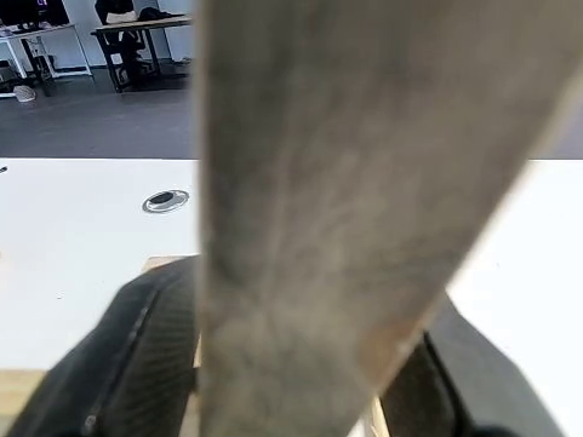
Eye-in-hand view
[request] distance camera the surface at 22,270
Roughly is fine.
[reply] 320mm
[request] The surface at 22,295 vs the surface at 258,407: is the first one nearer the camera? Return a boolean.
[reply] false
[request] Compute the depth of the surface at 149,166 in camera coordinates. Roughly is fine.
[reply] 438mm
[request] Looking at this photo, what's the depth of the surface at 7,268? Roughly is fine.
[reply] 326mm
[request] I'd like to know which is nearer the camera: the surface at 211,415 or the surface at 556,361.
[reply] the surface at 211,415
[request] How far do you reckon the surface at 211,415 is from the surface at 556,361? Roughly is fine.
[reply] 214mm
